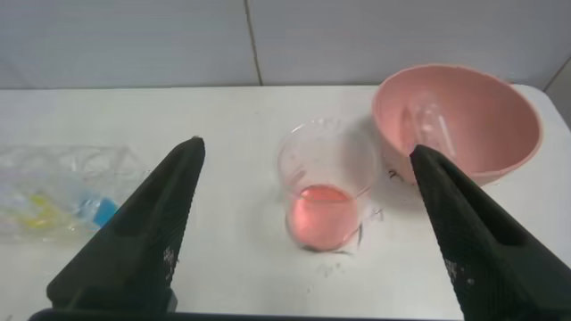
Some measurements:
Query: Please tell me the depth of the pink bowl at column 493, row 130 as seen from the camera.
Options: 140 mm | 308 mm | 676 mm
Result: 308 mm
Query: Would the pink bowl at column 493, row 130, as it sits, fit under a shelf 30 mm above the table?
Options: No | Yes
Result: No
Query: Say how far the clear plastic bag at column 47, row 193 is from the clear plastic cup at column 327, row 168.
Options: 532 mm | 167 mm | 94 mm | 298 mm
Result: 298 mm
